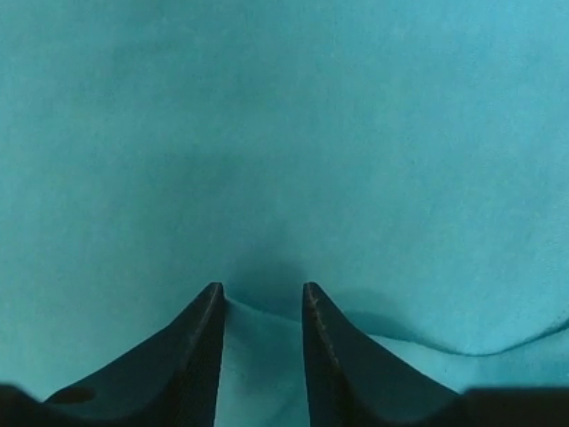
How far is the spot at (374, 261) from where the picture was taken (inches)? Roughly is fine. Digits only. 6
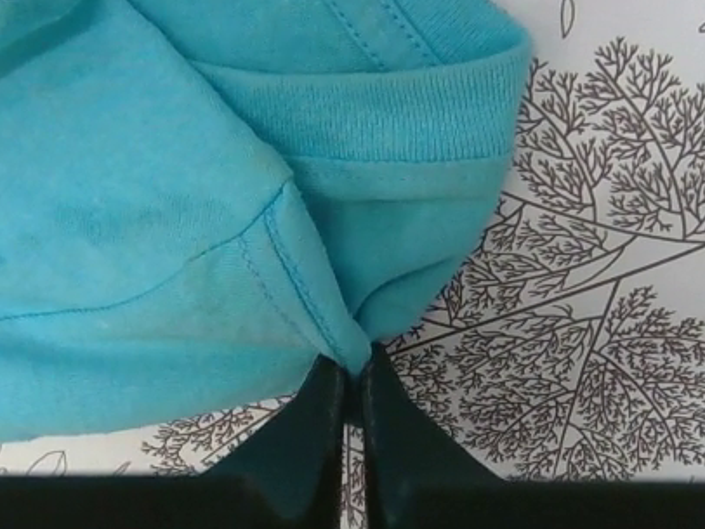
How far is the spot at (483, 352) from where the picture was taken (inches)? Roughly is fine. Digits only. 6
